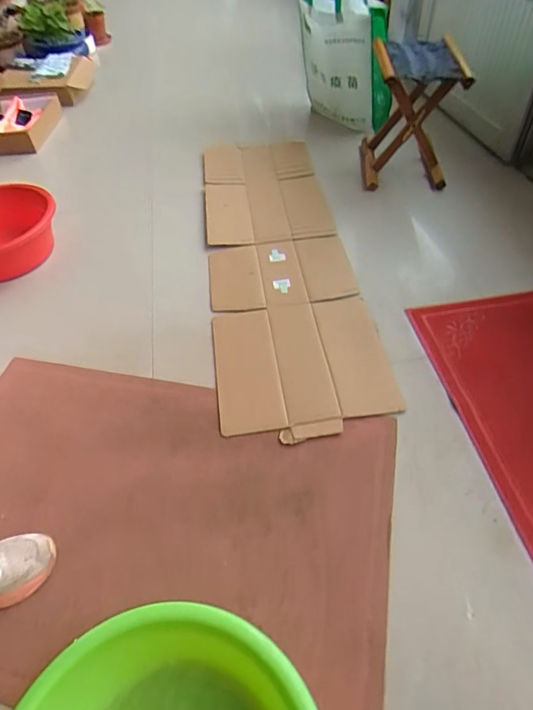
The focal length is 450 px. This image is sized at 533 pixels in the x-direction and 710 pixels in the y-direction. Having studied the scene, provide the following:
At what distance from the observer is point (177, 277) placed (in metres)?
1.209

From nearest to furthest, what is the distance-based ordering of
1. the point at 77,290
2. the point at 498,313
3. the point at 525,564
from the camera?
the point at 525,564
the point at 498,313
the point at 77,290

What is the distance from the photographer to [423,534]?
0.753 metres

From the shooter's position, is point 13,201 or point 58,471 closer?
point 58,471

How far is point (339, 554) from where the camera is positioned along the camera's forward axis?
729mm

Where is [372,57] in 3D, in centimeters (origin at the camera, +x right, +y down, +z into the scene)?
(33.6, -94.7, 142.9)

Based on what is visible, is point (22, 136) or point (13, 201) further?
point (22, 136)

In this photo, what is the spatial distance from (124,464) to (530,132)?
4.841 ft

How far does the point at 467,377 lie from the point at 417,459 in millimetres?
229

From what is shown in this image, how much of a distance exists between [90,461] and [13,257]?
2.295 feet

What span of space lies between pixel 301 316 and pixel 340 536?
0.504 meters

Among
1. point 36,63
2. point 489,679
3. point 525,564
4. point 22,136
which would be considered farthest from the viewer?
point 36,63

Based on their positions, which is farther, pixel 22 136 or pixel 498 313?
pixel 22 136

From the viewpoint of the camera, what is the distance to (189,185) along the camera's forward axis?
1.536 meters

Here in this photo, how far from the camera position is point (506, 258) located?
123.6 centimetres

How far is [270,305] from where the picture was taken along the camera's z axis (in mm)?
1083

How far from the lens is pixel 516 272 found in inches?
47.78

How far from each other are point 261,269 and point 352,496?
61.4cm

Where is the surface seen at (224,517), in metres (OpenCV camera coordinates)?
(-0.071, 0.277, 0.766)

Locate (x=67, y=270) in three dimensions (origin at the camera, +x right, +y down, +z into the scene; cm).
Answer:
(-58.7, -25.0, 132.6)

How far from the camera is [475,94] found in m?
1.311

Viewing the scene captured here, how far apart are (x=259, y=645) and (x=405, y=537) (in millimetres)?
323

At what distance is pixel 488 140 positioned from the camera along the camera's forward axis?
54.16 inches
